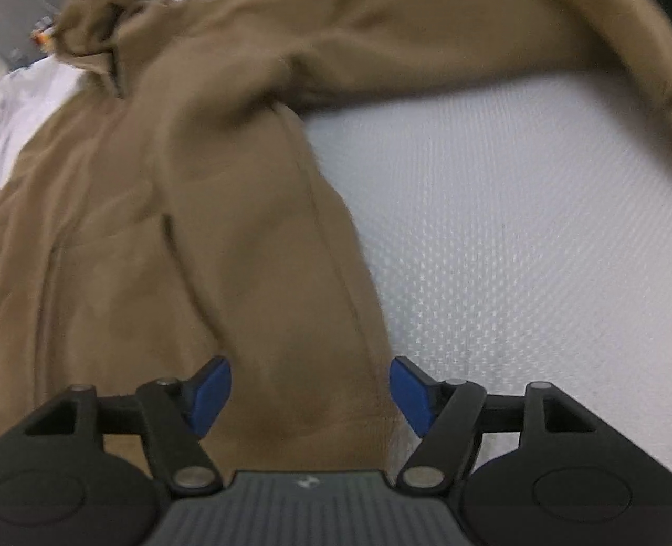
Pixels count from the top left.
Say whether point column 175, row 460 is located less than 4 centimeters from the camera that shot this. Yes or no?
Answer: no
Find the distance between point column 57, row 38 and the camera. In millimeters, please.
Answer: 407 millimeters
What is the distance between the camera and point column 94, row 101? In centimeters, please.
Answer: 40.8 centimeters
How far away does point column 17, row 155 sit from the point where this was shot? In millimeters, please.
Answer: 419 millimeters
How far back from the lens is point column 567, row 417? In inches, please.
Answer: 2.9 inches
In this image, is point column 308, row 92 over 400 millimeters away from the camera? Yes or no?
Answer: no
